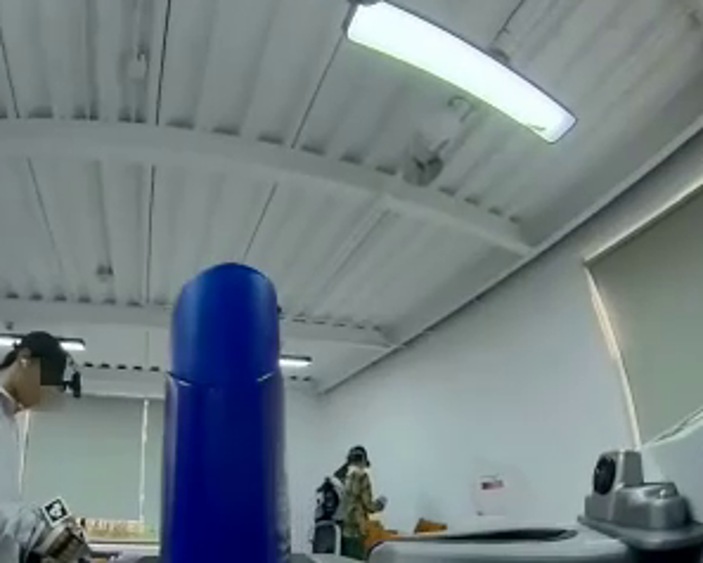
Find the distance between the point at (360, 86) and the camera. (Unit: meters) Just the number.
1.772
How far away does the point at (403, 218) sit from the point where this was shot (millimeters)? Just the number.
2669
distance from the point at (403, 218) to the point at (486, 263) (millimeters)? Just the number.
982
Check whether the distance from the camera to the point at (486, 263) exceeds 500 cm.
nope
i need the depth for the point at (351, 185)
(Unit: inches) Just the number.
81.1
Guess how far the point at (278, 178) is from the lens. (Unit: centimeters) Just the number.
190.1
